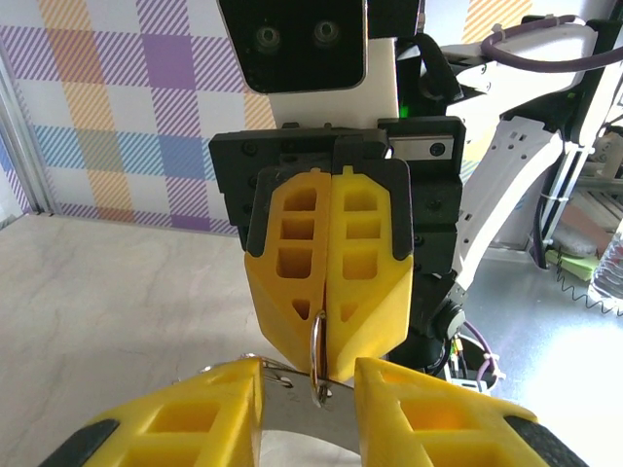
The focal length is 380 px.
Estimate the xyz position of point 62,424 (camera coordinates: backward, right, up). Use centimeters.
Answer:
(-41.1, -26.4, -20.6)

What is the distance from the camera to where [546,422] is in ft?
1.42

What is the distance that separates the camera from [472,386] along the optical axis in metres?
0.47

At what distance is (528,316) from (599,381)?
0.394 ft

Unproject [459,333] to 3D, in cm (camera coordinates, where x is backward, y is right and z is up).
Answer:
(-54.6, 22.1, -14.1)

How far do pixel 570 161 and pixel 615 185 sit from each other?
1.747ft

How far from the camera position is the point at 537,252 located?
69.2 cm

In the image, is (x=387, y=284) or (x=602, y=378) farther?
(x=602, y=378)

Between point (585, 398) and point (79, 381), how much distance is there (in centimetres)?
61.5

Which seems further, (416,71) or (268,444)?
(268,444)

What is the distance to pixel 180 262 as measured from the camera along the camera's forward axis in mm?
664

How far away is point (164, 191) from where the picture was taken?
2.646 feet

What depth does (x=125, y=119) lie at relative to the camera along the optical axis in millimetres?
736

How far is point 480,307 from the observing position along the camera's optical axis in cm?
59.3

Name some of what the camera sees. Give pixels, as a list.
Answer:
- keyring [316,360]

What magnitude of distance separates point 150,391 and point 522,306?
551 millimetres

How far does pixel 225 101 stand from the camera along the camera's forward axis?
691mm

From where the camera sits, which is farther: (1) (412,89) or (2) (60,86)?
(2) (60,86)
